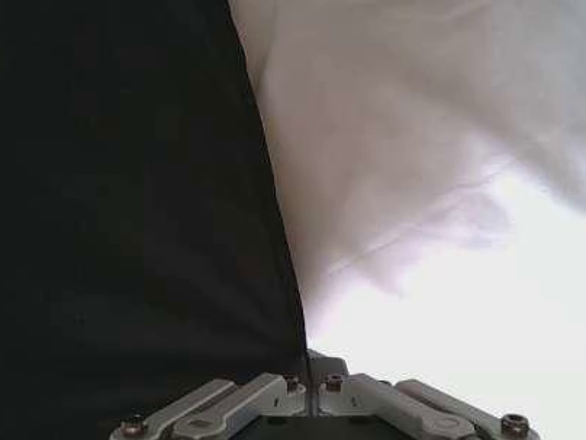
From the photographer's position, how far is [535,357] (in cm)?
25.2

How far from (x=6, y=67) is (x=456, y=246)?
9.40 inches

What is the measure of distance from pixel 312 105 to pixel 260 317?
10.0cm

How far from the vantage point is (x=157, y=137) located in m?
0.278

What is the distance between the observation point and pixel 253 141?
27.2cm

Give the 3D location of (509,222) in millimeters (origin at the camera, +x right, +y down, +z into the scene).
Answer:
(90, 1, 238)

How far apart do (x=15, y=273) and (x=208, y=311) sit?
97 millimetres

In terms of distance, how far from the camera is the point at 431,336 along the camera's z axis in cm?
24.8

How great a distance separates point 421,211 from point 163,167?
0.403 ft

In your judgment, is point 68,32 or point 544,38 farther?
point 68,32

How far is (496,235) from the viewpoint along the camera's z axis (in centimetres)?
24.0

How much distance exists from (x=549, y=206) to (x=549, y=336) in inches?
2.31

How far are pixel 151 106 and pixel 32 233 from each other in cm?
8.5

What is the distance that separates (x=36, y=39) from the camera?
290 millimetres

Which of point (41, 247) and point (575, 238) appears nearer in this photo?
point (575, 238)

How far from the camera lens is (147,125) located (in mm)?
279

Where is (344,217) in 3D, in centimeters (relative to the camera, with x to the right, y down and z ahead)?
(2.3, -0.1, 25.5)

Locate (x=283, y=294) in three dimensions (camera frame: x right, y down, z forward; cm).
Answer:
(-0.4, 3.4, 25.7)

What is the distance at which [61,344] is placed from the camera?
262 mm

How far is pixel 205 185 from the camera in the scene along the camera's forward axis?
27.0 centimetres
